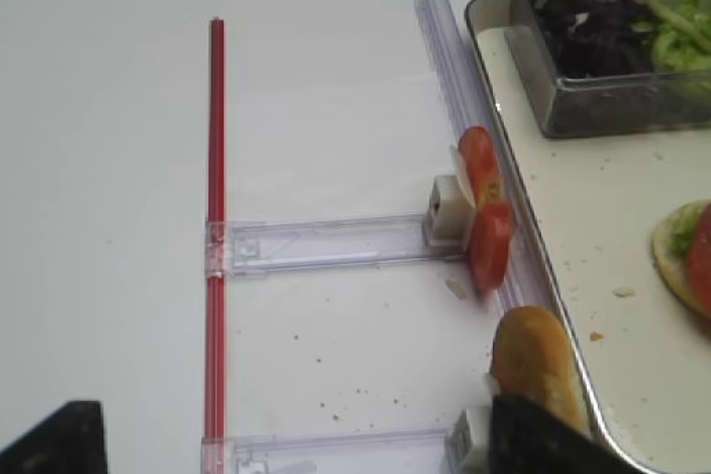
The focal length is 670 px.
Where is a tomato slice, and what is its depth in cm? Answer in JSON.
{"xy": [492, 227], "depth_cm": 34.5}
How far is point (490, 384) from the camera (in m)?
0.301
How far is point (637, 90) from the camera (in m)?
0.416
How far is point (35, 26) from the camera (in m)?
0.539
